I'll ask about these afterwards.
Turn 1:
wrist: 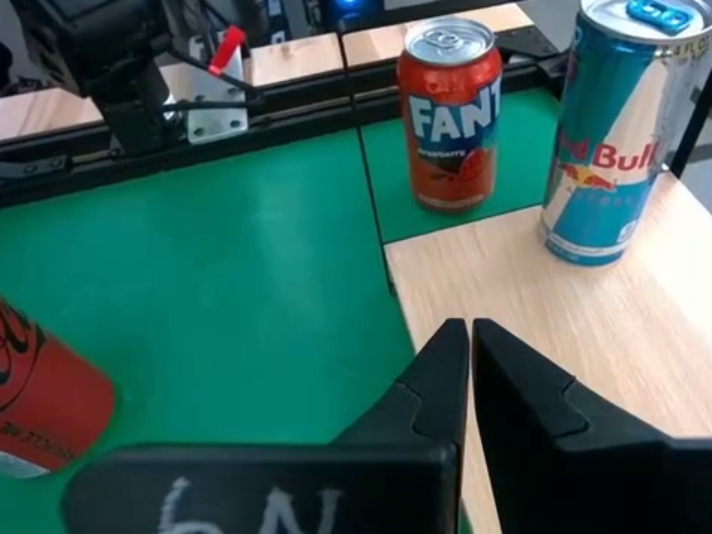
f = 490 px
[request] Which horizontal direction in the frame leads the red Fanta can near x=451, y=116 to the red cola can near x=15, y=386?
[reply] left
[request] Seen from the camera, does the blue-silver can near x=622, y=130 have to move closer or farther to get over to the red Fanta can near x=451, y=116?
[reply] farther
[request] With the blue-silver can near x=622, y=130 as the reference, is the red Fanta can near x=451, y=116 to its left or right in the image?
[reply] left
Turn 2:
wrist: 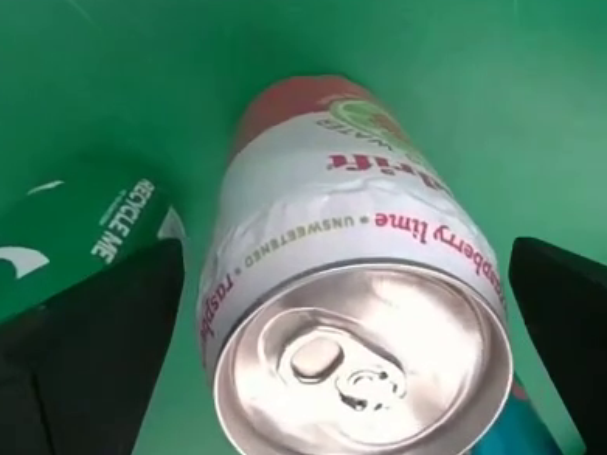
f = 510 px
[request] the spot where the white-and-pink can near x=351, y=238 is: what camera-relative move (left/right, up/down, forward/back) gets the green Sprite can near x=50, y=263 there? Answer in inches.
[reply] right by 2.9 inches, up by 0.4 inches, back by 1.5 inches
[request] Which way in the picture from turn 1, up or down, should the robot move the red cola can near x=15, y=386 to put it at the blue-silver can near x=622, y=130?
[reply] up
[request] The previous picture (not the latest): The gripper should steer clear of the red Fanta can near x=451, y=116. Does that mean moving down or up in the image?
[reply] down
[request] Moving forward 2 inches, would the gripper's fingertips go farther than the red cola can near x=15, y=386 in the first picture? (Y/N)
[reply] N
